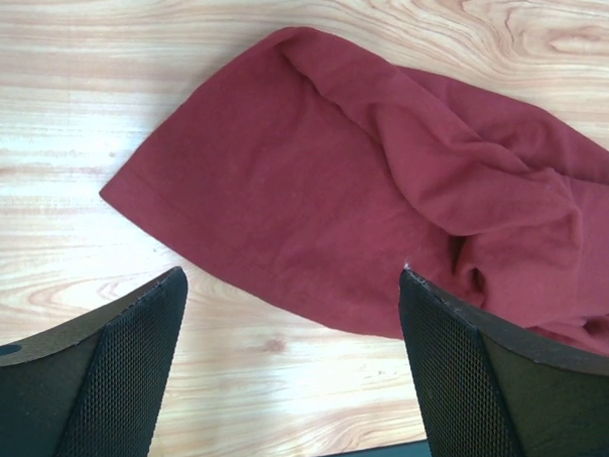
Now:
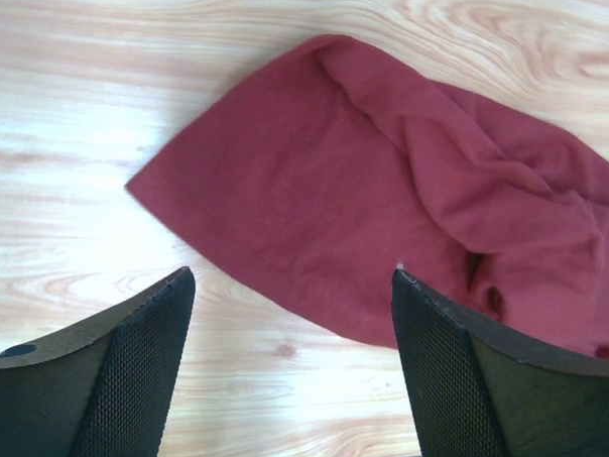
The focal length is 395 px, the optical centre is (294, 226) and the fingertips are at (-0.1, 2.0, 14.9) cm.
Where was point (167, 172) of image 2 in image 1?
[141, 175]
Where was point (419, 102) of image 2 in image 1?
[388, 89]
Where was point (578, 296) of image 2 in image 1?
[560, 272]
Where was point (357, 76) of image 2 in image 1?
[323, 67]
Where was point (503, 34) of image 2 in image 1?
[469, 15]
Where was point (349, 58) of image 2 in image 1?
[313, 49]
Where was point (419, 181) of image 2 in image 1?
[395, 167]
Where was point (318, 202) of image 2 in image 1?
[295, 196]
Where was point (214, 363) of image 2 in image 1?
[204, 363]
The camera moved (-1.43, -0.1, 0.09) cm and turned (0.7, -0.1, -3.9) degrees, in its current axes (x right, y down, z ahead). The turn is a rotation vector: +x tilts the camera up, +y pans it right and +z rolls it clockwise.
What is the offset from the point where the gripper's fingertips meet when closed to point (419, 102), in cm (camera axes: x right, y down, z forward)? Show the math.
Match in image 1: (388, 89)
Lens distortion: small
With the camera's turn undone = (388, 89) rotated by (-0.7, 0.1, 3.9) degrees = (397, 101)
Parallax in x = 397 - 419 = -22 px
Pixels from centre = 397 - 294 = 103 px
Depth = (focal length * move right - pixels from centre * move ahead) / parallax = (395 * (-1.43) - 103 * 0.09) / (-22) = (-564.85 - 9.27) / (-22) = -574.12 / (-22) = 26.1 cm
Right of the camera ~ 8.4 cm
Down from the camera ~ -8.3 cm
From the fingertips = (right, down, depth) - fingertips = (8.4, -8.3, 26.1) - (-0.1, 2.0, 14.9) = (8.5, -10.3, 11.2) cm
Would closing now pinch that exact spot? no
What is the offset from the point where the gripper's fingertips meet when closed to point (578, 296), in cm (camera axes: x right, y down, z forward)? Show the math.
Match in image 1: (560, 272)
Lens distortion: small
With the camera's turn undone = (560, 272) rotated by (-0.7, 0.1, 3.9) degrees = (558, 295)
Parallax in x = 558 - 578 = -20 px
Pixels from centre = 558 - 294 = 264 px
Depth = (focal length * move right - pixels from centre * move ahead) / parallax = (395 * (-1.43) - 264 * 0.09) / (-20) = (-564.85 - 23.76) / (-20) = -588.61 / (-20) = 29.4 cm
Right of the camera ~ 21.5 cm
Down from the camera ~ 5.2 cm
From the fingertips = (right, down, depth) - fingertips = (21.5, 5.2, 29.4) - (-0.1, 2.0, 14.9) = (21.6, 3.2, 14.5) cm
Would closing now pinch that exact spot? no
